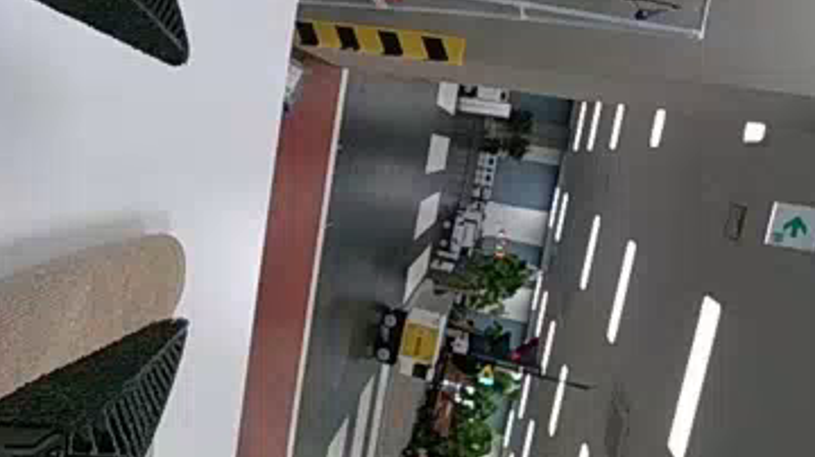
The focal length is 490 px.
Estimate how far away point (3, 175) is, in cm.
25.2
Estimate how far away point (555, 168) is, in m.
14.15
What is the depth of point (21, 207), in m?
0.27
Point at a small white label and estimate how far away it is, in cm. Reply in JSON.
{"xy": [795, 220], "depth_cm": 246.4}
